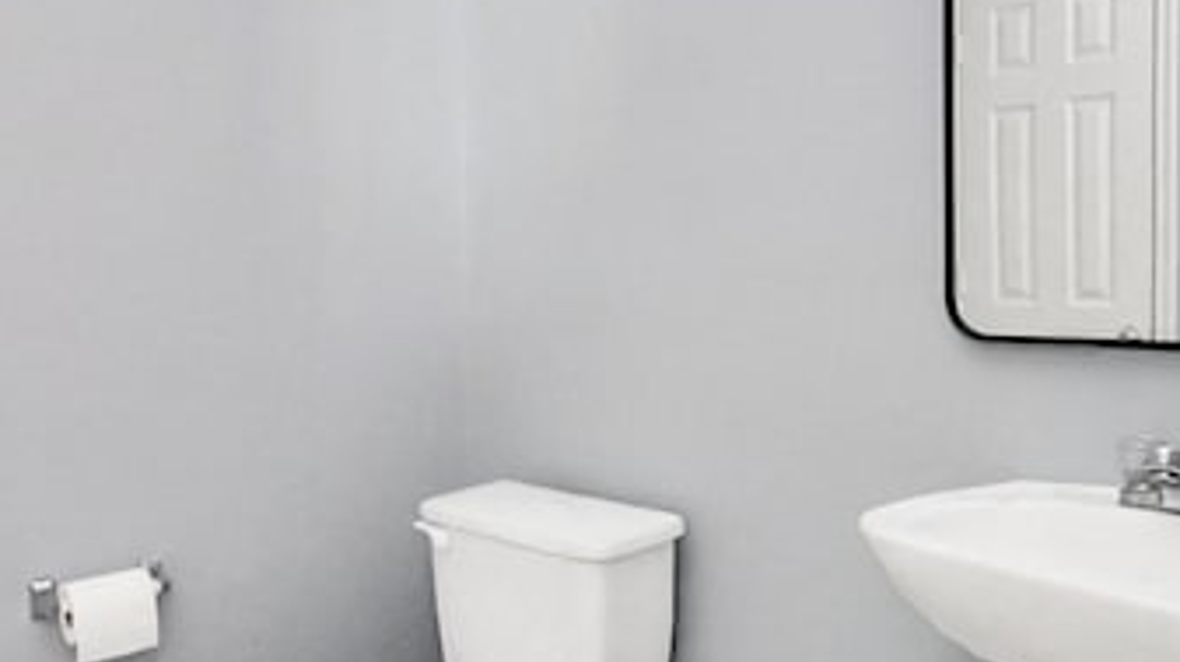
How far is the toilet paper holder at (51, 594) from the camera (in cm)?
160.6
